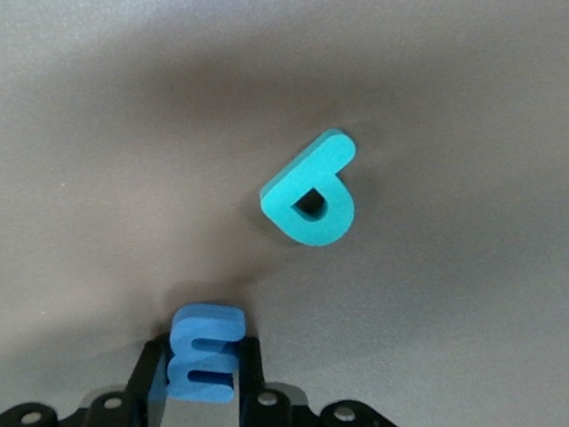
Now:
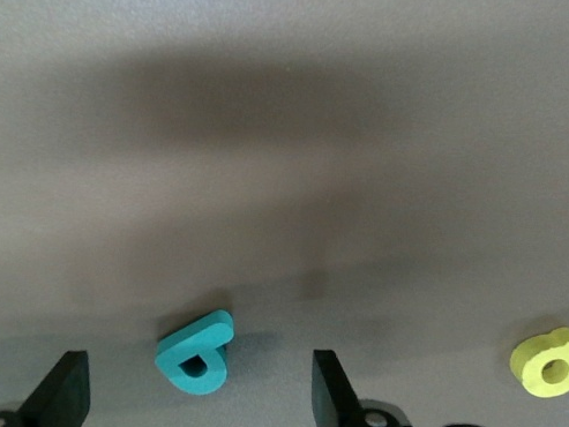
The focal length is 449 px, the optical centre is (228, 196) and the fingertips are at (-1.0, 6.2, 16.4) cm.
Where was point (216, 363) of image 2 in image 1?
[338, 195]
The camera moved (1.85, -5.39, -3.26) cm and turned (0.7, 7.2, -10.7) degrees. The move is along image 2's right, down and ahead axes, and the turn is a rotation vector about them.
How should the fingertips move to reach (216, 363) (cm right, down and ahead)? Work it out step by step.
Same point in image 1: (338, 195)
Lens distortion: small
Without the rotation = (338, 195) rotated by (-0.7, -7.2, 10.7) degrees = (278, 215)
Shift in y = 215 − 363 = -148 px
Pixels from centre = 215 − 196 = 19 px
Depth = (focal length × move down − pixels from centre × move ahead) ÷ shift = (449 × (-5.39) − 19 × (-3.26)) ÷ (-148) = (-2420.11 − (-61.94)) ÷ (-148) = -2358.17 ÷ (-148) = 15.9 cm
Right of the camera = (x − centre x) × depth ÷ focal length = (216 − 228) × 15.9 ÷ 449 = -0.4 cm
Down from the camera = (y − centre y) × depth ÷ focal length = (363 − 196) × 15.9 ÷ 449 = 5.9 cm
Offset = (right, down, depth) − fingertips = (-0.4, 5.9, 15.9) − (-1.0, 6.2, 16.4) = (0.6, -0.3, -0.5) cm
Between the fingers? yes
